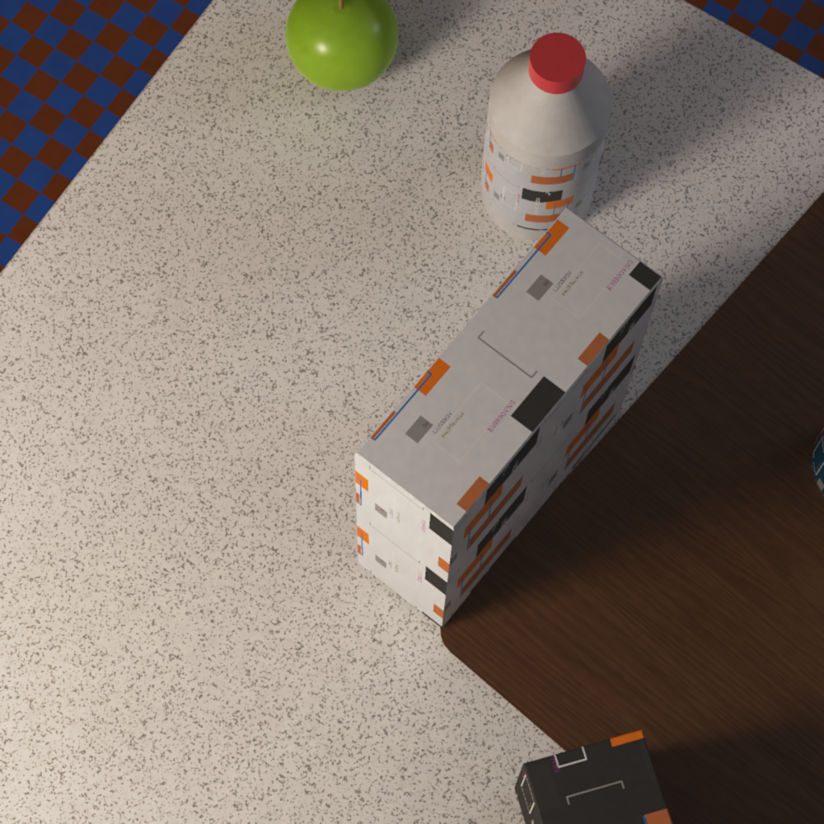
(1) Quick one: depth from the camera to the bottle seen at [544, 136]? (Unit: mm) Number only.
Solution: 1157
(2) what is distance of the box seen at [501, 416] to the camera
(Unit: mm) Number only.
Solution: 1023
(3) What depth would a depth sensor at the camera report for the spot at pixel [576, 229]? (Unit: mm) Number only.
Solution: 1056
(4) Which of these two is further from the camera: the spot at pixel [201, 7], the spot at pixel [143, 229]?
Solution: spot at pixel [201, 7]
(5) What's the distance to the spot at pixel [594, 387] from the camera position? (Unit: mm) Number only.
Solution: 1092
